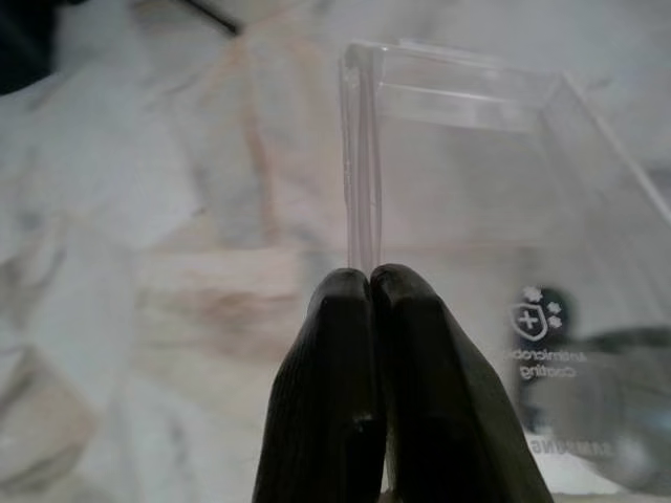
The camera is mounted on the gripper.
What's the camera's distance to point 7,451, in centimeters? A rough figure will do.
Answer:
84 centimeters
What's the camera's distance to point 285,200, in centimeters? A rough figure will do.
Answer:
76 centimeters
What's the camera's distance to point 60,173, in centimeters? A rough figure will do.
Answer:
89 centimeters
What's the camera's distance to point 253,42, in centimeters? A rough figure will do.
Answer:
83 centimeters
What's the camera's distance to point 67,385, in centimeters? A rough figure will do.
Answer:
83 centimeters
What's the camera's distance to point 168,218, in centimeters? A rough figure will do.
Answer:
83 centimeters
